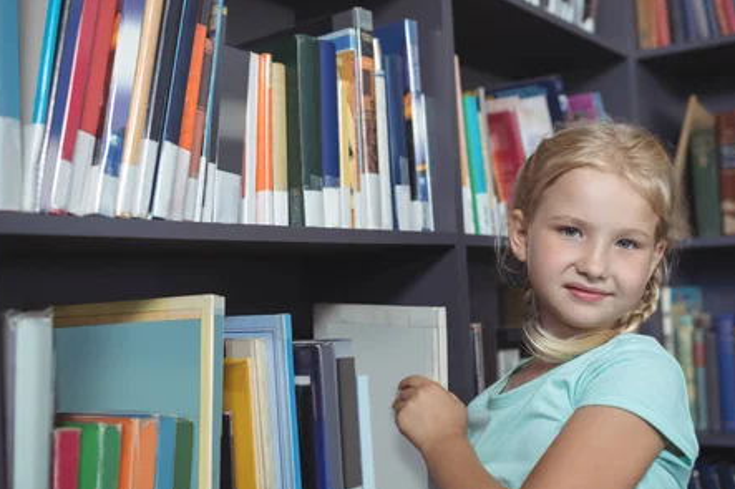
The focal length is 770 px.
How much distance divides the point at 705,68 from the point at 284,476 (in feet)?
5.65

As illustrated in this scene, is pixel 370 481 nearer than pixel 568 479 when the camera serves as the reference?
No

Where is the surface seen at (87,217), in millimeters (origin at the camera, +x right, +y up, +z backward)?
(-293, 28, -811)

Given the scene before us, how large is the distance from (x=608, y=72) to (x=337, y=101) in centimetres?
110

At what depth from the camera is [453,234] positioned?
1.29 meters

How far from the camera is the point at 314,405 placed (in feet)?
3.70

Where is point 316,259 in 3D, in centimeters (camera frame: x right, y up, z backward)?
(-10, -3, -148)

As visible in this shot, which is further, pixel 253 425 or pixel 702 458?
pixel 702 458

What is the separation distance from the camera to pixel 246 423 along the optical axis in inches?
40.1

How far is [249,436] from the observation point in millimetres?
1017

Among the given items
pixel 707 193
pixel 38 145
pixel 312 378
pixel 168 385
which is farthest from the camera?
pixel 707 193

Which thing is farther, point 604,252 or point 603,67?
point 603,67

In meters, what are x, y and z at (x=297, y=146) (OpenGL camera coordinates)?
(-0.10, 0.14, -1.11)

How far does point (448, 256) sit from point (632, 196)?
338 millimetres

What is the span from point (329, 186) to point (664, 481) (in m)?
0.61

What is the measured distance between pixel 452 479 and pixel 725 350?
1191 millimetres

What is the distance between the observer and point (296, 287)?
1492 millimetres

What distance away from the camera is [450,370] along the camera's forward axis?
4.26ft

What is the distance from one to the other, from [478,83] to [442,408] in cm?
111

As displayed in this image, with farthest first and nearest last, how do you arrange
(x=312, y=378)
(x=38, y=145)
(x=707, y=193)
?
(x=707, y=193)
(x=312, y=378)
(x=38, y=145)

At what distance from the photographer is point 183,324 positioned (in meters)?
0.93

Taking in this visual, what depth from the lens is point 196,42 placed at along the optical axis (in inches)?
38.0

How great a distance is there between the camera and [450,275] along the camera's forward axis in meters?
1.29
